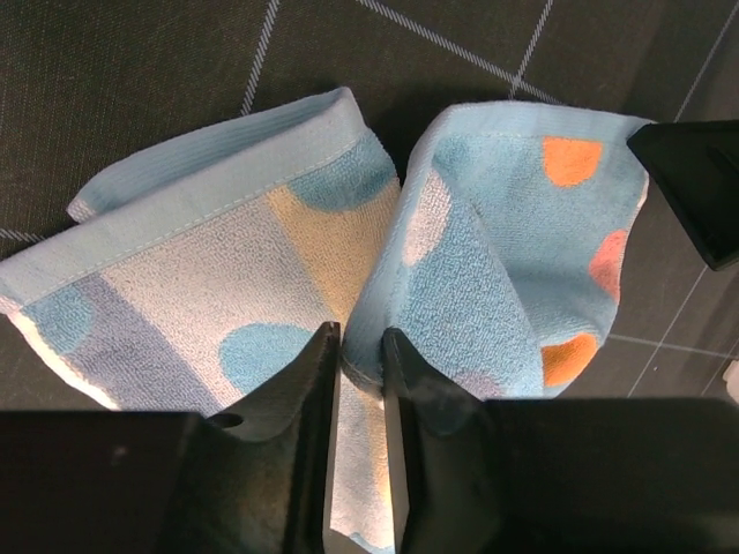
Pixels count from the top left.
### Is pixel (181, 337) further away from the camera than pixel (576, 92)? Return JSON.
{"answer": false}

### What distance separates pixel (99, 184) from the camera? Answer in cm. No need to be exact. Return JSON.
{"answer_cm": 14}

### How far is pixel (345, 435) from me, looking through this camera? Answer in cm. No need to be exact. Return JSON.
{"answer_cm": 20}

